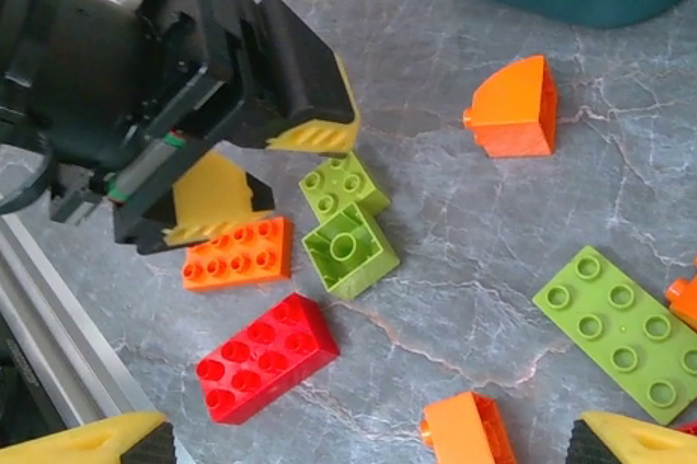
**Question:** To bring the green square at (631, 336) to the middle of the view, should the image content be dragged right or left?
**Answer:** Left

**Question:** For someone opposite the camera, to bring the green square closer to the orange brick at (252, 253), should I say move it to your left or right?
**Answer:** Right

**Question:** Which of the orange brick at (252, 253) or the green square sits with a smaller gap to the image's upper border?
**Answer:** The orange brick

